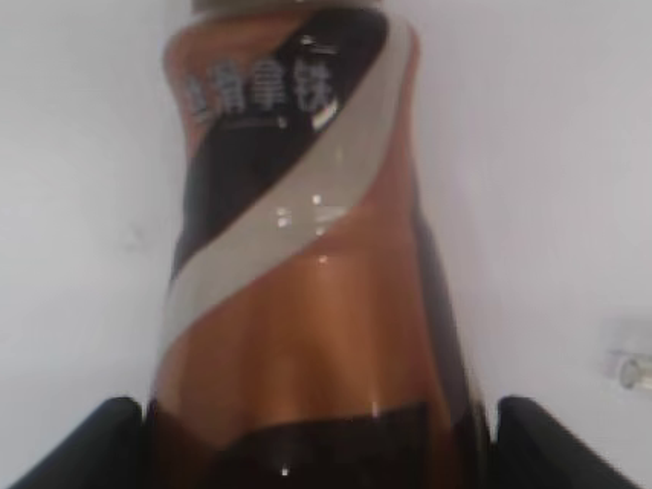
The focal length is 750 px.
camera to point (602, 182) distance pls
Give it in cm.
14 cm.
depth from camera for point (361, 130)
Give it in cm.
10 cm.
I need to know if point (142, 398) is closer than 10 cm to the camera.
No.
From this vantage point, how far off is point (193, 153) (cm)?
11 cm.
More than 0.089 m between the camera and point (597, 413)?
Yes.
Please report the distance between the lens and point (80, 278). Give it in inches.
6 in.
